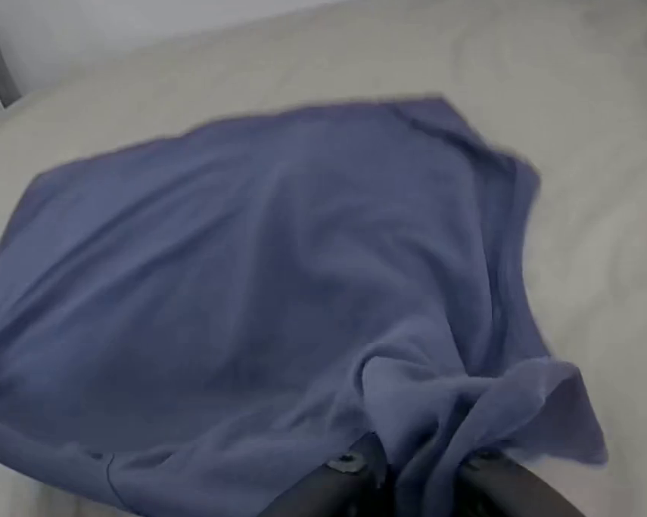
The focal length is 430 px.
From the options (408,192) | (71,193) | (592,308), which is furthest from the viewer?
(71,193)

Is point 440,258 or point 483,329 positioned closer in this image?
point 483,329

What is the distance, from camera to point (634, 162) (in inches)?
11.48

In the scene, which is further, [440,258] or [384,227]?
[384,227]

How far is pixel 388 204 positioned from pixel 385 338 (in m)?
0.116

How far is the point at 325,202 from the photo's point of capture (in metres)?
0.342

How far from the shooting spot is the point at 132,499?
0.233 metres

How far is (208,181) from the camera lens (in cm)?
42.6

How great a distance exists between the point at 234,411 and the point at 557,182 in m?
0.297

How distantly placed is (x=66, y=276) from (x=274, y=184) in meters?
0.230

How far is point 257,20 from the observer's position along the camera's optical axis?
103.9cm

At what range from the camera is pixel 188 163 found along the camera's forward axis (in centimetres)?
46.3

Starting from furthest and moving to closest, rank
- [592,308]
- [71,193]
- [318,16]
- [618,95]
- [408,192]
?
[318,16] → [71,193] → [618,95] → [408,192] → [592,308]

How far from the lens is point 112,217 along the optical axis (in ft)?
1.413

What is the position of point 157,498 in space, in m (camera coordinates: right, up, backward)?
(-0.108, -0.144, -0.229)

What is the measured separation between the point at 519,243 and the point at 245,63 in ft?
1.950

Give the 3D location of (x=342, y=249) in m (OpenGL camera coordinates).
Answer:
(0.013, 0.006, -0.310)

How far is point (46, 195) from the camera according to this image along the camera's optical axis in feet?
1.777

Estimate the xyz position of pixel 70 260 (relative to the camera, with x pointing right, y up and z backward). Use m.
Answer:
(-0.263, -0.003, -0.404)

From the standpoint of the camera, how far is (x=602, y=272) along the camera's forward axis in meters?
0.244

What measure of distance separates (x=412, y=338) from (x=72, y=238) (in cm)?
38.5

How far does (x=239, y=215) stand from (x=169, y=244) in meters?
0.068
